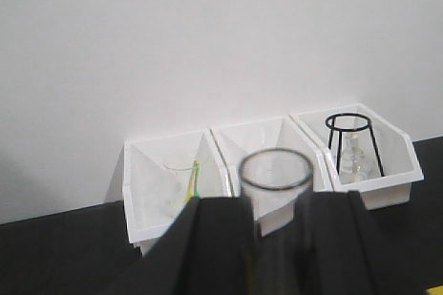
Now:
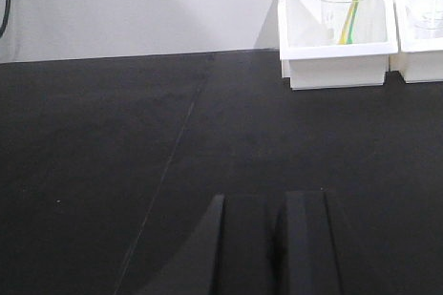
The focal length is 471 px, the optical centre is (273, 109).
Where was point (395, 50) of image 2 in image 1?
hidden
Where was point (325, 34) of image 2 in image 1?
[172, 186]
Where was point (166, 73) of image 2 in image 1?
[10, 255]
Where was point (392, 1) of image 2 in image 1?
[226, 172]
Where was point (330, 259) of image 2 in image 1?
on the gripper
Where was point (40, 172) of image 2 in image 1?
out of view
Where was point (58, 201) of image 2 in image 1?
out of view
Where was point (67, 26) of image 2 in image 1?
out of view
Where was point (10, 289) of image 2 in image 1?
out of view
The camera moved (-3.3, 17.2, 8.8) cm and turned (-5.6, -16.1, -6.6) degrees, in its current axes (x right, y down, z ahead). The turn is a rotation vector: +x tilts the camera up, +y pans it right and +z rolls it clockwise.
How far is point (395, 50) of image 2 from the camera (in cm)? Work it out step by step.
In image 1: hidden, so can't triangulate
Depth ≈ 60.9 cm
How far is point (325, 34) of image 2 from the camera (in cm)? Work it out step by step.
In image 1: (172, 186)
Lens distortion: small
Corrected for the turn = (172, 186) rotated by (5.6, 16.1, 6.6) degrees = (301, 134)
Shift in y = 134 - 34 = 100 px
Pixels from centre = 134 - 109 = 25 px
Depth = (focal length × move down - pixels from centre × move ahead) / shift = (471 × 17.2 - 25 × 8.8) / 100 = (8101.2 - 220) / 100 = 7881.2 / 100 = 78.8 cm
